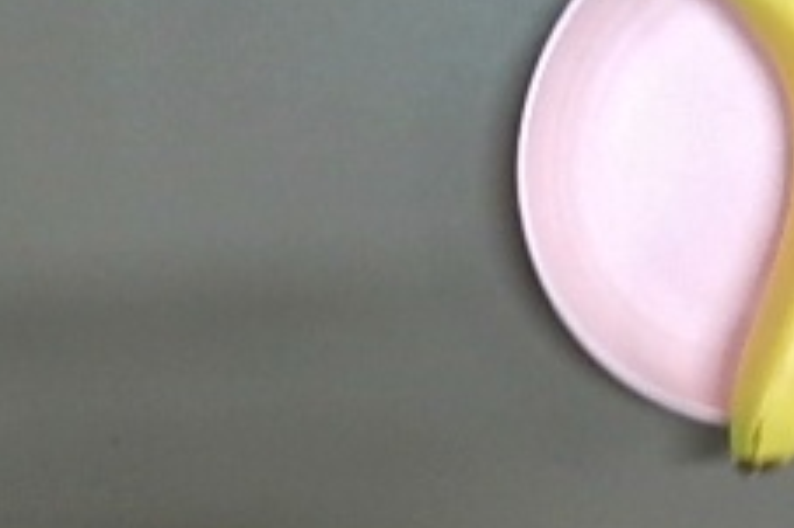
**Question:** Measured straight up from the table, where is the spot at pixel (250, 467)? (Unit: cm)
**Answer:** The spot at pixel (250, 467) is 0.0 cm above the table.

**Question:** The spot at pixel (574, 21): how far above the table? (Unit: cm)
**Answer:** Relative to the table, the height of the spot at pixel (574, 21) is 1.7 cm.

